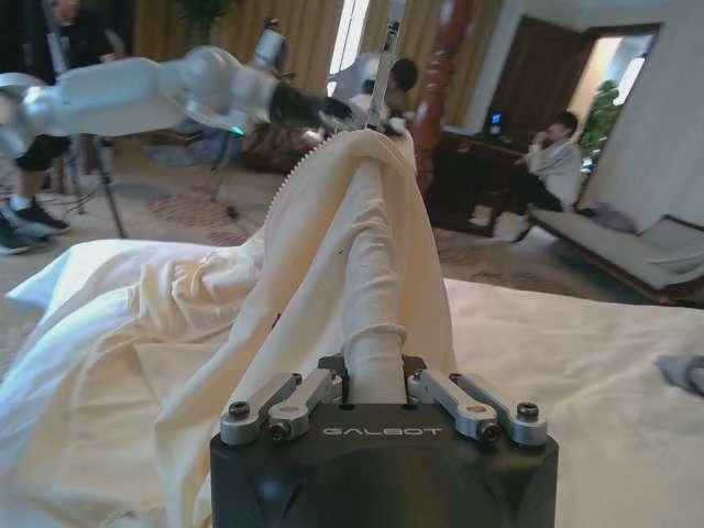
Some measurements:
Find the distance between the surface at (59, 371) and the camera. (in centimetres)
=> Maybe 52.5 centimetres.
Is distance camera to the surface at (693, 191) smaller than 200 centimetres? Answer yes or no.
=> No
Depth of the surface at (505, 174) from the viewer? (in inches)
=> Roughly 146.1 inches from the viewpoint.
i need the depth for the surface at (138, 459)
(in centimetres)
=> The depth is 42.2 centimetres.
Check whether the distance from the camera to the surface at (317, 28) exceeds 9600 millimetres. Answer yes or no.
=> No
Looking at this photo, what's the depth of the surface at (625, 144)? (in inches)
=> It's roughly 151.7 inches from the lens.
